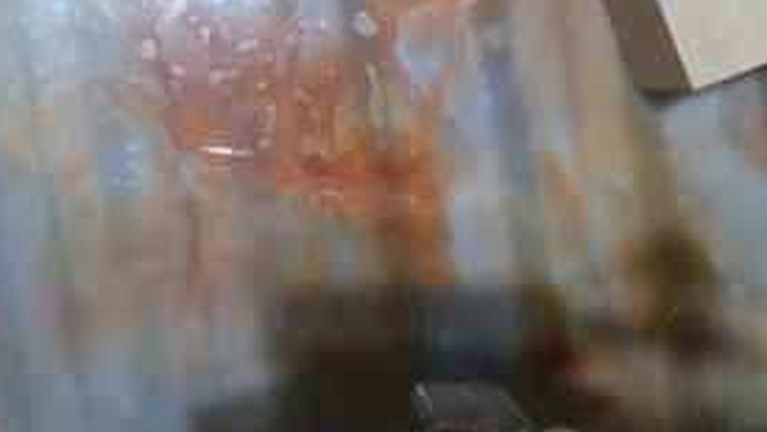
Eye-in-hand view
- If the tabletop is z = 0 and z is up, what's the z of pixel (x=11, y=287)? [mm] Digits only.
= 0
